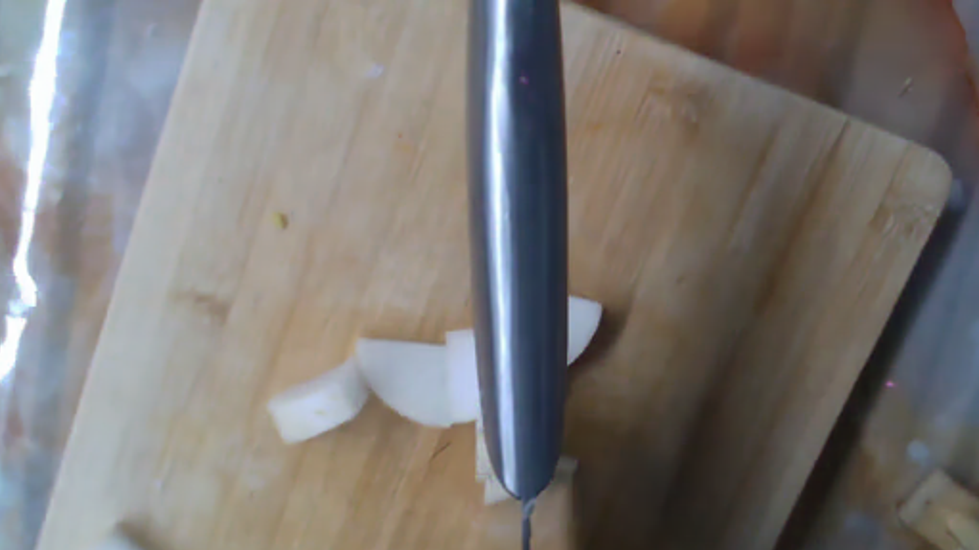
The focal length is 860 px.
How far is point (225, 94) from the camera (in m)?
0.271
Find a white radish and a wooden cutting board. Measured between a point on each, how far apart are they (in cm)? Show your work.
White radish: pixel (320, 403), depth: about 27.0 cm
Wooden cutting board: pixel (755, 207), depth: about 27.0 cm
Offset across the image: about 14.9 cm
Depth offset = 27.0 - 27.0 = 0.0 cm
Straight-line distance = sqrt(offset across the image^2 + depth offset^2) = sqrt(14.9^2 + 0.0^2) = 14.9 cm
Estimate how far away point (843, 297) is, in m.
0.273
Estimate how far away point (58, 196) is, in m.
0.298
